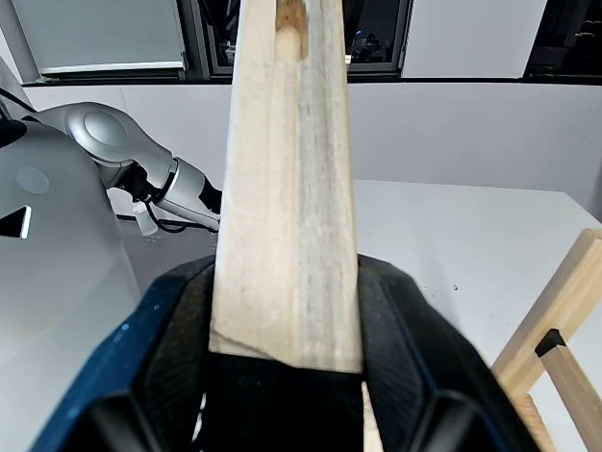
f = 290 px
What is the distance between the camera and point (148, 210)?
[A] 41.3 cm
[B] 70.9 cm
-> [A] 41.3 cm
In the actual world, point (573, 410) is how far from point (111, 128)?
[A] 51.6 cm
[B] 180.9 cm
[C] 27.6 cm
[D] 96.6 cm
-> [A] 51.6 cm
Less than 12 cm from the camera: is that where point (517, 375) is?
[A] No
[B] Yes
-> [A] No
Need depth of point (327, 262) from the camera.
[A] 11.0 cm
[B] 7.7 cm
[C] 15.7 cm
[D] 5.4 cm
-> [B] 7.7 cm
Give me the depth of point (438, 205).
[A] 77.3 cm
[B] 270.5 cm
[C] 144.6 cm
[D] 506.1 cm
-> [A] 77.3 cm
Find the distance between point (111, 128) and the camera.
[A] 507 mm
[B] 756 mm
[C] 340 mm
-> [C] 340 mm
